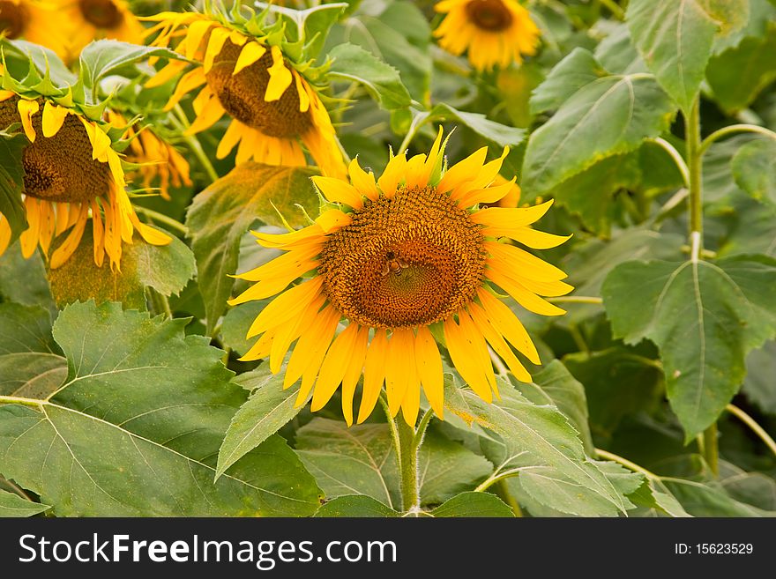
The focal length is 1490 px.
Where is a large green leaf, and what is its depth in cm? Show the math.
Location: (377, 462)
Opposite edges: (296, 448), (485, 476)
Size in pixels = √((485 − 296)² + (476 − 448)²) = 191 px
True size ≈ 11.8 cm
Distance from the camera = focal length × true size / size in pixels = 1490 × 11.8 / 191 = 92.1 cm
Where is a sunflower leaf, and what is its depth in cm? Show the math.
Location: (533, 438)
Opposite edges: (444, 383), (631, 505)
Size in pixels = √((631 − 444)² + (505 − 383)²) = 223 px
True size ≈ 12.0 cm
Distance from the camera = focal length × true size / size in pixels = 1490 × 12.0 / 223 = 80.2 cm
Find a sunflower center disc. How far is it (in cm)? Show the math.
Location: (405, 261)
Opposite edges: (324, 284), (482, 238)
Size in pixels = √((482 − 324)² + (284 − 238)²) = 165 px
True size ≈ 9.1 cm
Distance from the camera = focal length × true size / size in pixels = 1490 × 9.1 / 165 = 82.2 cm
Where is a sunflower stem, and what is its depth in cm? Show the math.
Location: (697, 239)
Opposite edges: (695, 99), (713, 474)
Size in pixels = √((713 − 695)² + (474 − 99)²) = 375 px
True size ≈ 29.9 cm
Distance from the camera = focal length × true size / size in pixels = 1490 × 29.9 / 375 = 118.8 cm
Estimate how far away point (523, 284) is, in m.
0.83
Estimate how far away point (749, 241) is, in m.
1.33
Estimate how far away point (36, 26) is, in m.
1.29
